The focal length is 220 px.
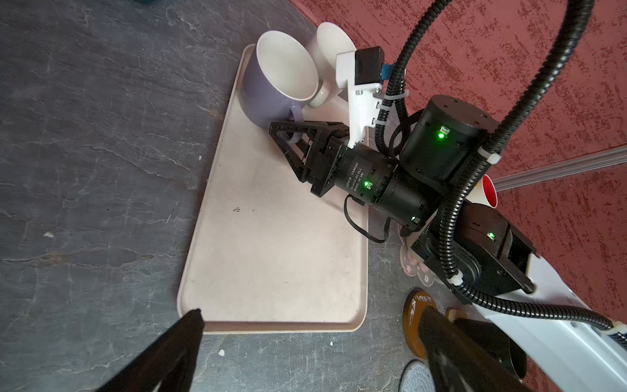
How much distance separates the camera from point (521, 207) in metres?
0.754

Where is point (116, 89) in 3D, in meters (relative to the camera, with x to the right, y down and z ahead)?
(-0.215, -0.108, 0.243)

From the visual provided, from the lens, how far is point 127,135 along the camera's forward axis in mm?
239

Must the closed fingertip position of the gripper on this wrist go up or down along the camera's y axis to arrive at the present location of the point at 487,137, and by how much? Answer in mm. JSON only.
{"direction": "up", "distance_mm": 92}

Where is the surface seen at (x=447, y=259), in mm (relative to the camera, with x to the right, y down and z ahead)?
(119, 53, 193)

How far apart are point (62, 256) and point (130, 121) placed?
13.7 centimetres

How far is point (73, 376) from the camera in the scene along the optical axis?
18.0 cm

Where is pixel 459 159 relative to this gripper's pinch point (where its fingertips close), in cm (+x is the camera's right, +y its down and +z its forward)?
(12.7, -7.8, 9.3)

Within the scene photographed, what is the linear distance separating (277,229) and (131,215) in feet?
0.534

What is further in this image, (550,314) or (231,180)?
(231,180)

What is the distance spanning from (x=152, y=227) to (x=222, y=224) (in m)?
0.069

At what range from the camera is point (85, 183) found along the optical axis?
0.211 m

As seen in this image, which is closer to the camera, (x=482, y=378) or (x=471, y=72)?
(x=482, y=378)

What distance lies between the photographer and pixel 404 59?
0.200m

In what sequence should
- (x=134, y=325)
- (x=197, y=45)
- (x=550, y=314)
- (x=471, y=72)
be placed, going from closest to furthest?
(x=550, y=314) → (x=134, y=325) → (x=197, y=45) → (x=471, y=72)

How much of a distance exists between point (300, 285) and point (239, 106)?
25.3 centimetres

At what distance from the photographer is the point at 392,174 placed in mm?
234

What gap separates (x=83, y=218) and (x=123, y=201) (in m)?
0.032

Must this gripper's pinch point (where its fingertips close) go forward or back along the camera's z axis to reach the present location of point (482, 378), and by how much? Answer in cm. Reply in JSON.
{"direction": "back", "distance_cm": 3.3}

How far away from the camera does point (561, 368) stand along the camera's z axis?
18.3 centimetres

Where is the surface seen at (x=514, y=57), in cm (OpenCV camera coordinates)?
(42.9, -26.8, 46.4)

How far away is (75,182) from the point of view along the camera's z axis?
0.207 metres

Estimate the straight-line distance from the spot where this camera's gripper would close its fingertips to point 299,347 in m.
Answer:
0.240

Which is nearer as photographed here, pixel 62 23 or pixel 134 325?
pixel 134 325

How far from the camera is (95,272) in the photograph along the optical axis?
7.90 inches

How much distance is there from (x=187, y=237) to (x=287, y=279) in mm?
134

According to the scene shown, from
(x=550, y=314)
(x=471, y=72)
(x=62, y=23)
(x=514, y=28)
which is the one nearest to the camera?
(x=550, y=314)
